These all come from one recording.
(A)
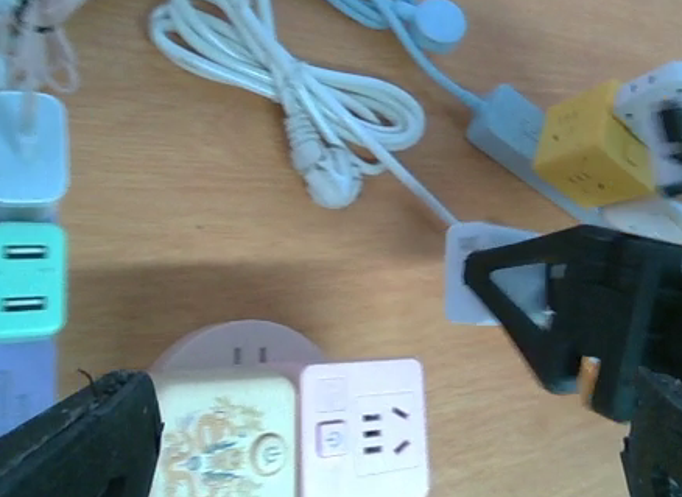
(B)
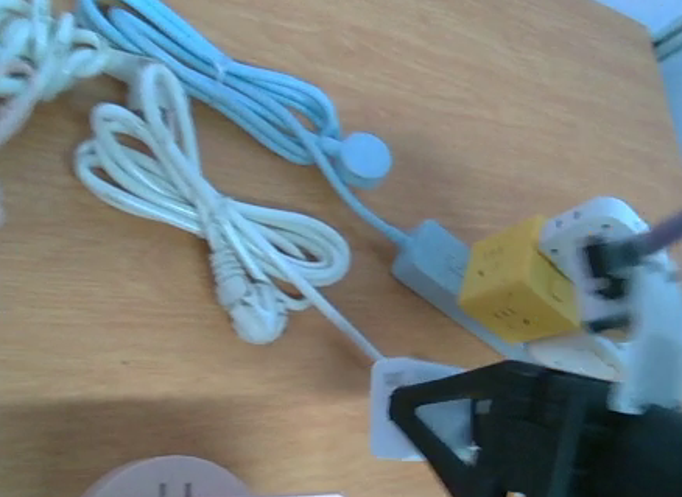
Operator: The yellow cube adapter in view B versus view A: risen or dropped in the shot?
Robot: dropped
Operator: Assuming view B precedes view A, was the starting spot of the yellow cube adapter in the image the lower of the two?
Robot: yes
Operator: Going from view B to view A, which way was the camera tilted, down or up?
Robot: down
